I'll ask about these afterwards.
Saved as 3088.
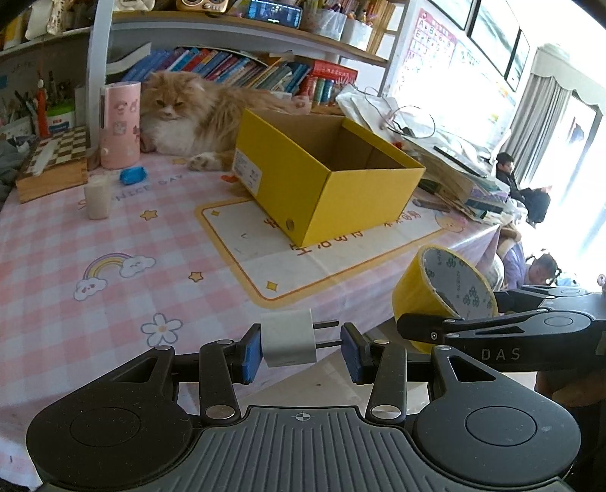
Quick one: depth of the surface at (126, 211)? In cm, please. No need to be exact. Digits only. 34
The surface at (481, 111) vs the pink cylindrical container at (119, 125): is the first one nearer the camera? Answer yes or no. no
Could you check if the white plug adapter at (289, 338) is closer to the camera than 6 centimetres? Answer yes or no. no
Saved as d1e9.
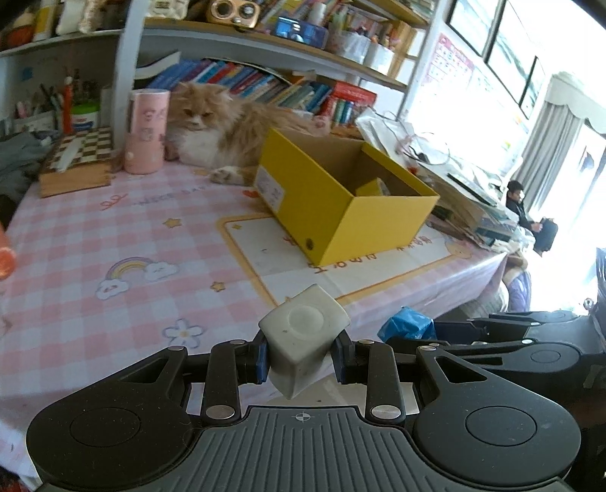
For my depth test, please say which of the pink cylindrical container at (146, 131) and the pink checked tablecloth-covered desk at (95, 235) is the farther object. pink cylindrical container
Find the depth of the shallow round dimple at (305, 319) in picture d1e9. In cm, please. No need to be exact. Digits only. 12
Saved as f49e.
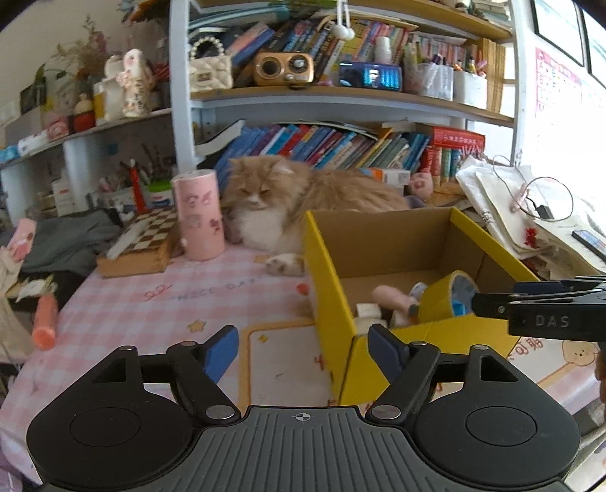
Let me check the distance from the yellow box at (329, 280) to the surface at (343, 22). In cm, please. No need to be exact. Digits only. 62
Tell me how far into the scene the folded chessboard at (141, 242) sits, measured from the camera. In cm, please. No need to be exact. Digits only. 49
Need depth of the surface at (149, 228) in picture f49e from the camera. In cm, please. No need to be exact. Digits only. 55
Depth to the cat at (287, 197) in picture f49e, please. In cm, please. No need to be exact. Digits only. 53
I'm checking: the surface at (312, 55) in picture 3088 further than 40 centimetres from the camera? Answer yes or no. yes
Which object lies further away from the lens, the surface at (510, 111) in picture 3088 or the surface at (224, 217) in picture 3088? surface at (510, 111) in picture 3088
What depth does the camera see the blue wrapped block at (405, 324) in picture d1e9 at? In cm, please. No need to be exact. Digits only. 20
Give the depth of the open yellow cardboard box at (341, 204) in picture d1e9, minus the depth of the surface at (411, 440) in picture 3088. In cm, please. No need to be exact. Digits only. 28
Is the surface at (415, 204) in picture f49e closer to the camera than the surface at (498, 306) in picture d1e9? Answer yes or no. yes
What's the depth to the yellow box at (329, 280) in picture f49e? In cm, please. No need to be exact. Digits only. 26
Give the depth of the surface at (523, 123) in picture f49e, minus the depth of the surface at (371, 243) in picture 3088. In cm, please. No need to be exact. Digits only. 17
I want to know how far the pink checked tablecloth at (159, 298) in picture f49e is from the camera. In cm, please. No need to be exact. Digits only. 41
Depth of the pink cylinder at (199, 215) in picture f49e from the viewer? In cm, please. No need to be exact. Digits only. 48
